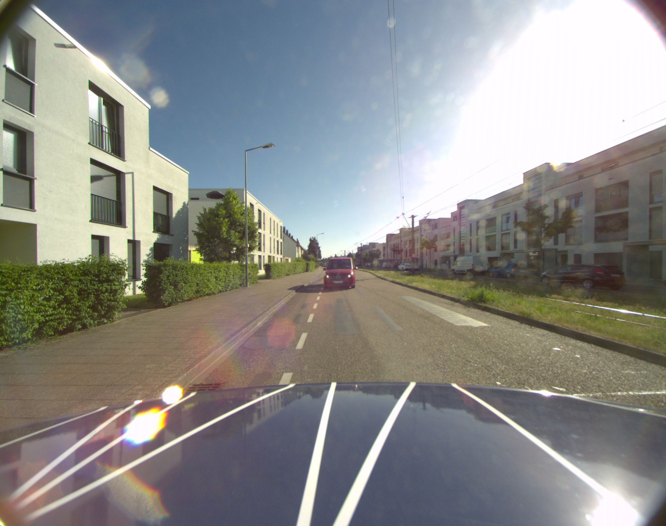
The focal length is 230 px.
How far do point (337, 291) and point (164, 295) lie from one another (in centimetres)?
815

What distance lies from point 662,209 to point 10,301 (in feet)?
111

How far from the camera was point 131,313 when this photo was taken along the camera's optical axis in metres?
7.24

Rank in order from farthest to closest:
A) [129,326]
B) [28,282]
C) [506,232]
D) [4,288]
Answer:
1. [506,232]
2. [129,326]
3. [28,282]
4. [4,288]

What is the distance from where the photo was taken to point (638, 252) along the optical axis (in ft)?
57.5

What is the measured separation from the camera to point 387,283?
1767 cm

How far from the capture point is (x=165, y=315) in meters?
6.97

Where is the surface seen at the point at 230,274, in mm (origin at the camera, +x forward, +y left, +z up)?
(12097, 5356, -470)

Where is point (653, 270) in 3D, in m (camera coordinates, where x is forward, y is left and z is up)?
(18.46, -25.17, -0.37)

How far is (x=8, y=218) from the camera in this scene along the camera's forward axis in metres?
6.44

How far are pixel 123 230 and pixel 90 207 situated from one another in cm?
144

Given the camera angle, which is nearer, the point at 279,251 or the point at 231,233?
the point at 231,233

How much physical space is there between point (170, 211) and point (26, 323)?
34.5ft

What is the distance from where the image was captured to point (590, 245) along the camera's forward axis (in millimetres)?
22785

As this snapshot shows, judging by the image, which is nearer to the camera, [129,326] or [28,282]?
[28,282]

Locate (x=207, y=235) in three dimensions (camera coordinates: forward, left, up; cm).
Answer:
(1390, 751, 181)

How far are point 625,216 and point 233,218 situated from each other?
33.4m

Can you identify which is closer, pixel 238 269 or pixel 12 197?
pixel 12 197

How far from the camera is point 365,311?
25.6 ft

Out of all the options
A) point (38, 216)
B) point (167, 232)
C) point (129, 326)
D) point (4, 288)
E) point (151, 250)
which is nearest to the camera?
point (4, 288)

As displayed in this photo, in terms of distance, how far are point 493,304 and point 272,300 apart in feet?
27.1

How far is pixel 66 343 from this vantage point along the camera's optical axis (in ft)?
15.2

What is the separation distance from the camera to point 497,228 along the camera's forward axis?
35.5m
